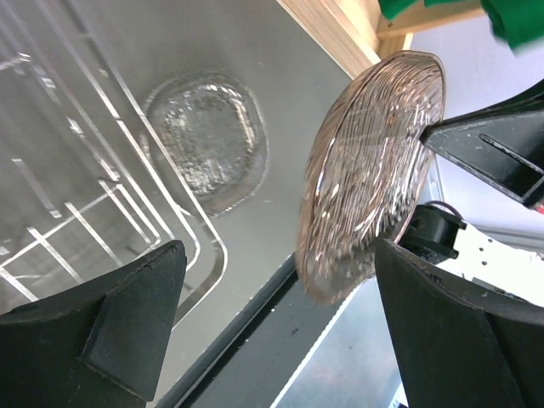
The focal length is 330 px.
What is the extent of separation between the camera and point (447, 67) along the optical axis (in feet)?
2.101

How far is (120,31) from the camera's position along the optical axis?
0.288 m

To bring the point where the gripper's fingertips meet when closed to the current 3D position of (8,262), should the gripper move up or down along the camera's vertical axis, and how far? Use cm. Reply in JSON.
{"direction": "down", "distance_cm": 2.5}

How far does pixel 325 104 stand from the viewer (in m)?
0.488

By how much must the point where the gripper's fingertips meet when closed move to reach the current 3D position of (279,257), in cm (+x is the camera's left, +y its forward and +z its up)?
(-0.3, 30.7, -5.4)

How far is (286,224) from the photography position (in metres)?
0.460

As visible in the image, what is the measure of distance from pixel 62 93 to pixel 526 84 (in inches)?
27.63

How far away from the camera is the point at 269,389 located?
462 millimetres

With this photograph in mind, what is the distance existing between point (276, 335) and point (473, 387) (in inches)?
16.48

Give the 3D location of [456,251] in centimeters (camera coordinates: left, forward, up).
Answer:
(-25.0, 45.6, -6.4)

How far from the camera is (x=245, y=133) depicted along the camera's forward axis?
391 millimetres

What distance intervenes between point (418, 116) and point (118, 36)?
259mm

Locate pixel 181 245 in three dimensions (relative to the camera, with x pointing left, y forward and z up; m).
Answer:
(0.041, 0.144, -0.018)

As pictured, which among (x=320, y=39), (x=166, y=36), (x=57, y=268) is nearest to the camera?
(x=57, y=268)

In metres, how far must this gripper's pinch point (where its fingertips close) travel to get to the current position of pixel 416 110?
0.125

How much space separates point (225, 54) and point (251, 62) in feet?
0.120

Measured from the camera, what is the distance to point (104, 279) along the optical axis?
9.8 centimetres

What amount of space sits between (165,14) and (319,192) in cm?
27.6

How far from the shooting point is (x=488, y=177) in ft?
0.768

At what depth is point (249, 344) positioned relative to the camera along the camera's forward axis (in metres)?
0.433

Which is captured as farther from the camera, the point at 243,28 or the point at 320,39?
the point at 320,39

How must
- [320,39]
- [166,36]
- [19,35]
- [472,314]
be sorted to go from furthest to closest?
1. [320,39]
2. [166,36]
3. [19,35]
4. [472,314]

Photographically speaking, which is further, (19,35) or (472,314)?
(19,35)

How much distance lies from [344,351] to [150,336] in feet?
1.792

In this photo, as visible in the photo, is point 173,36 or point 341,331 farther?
point 341,331

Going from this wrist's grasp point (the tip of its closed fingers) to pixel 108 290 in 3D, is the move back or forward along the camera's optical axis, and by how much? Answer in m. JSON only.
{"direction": "back", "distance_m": 0.060}

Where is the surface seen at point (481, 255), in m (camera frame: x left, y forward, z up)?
(-0.283, 0.454, -0.070)
